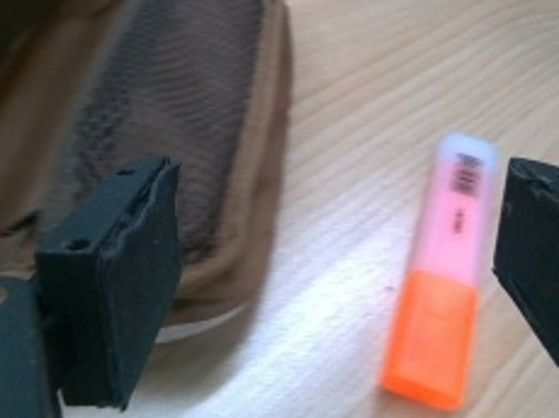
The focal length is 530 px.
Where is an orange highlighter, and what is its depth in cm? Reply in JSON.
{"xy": [436, 317], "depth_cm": 17.1}
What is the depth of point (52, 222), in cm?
13.0
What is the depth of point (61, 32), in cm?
25.4
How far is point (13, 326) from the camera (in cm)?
6.6
